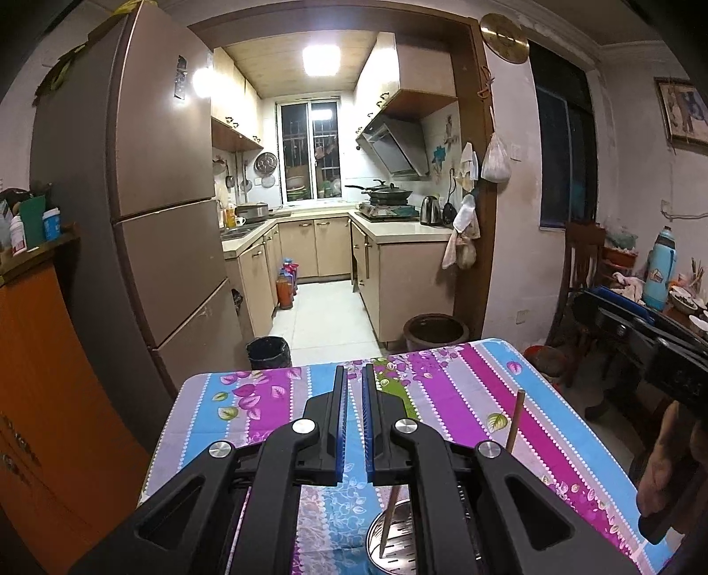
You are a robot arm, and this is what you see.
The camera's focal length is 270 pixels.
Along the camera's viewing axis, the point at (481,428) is 38.3 cm out.
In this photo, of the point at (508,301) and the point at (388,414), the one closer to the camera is the point at (388,414).
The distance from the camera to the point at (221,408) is 44.8 cm.
